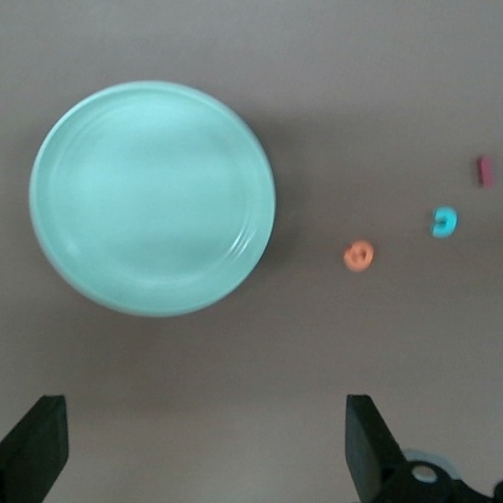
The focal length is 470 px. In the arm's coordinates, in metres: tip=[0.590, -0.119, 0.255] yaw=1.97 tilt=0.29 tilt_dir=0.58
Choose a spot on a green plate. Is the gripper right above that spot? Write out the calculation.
Green plate: pixel (154, 184)
Going straight down, the gripper lands at: (207, 191)
Error right in the picture ≈ -0.045 m
Error up in the picture ≈ 0.008 m
Picture right, in the arm's axes = (cos(yaw), sin(yaw)) = (cos(1.97), sin(1.97)) = (-0.389, 0.921)
Picture up, in the arm's axes = (-sin(yaw), cos(yaw)) = (-0.921, -0.389)
Move = error right × picture right + error up × picture up = -0.045 × (-0.389, 0.921) + 0.008 × (-0.921, -0.389) = (0.010, -0.045) m
Target = tip + move = (0.590, -0.119) + (0.010, -0.045) = (0.600, -0.164) m
Length of the move = √(0.010² + (-0.045)²) = 0.046 m
Lined up (within 0.02 m)? 0.046 ≥ 0.02, so no
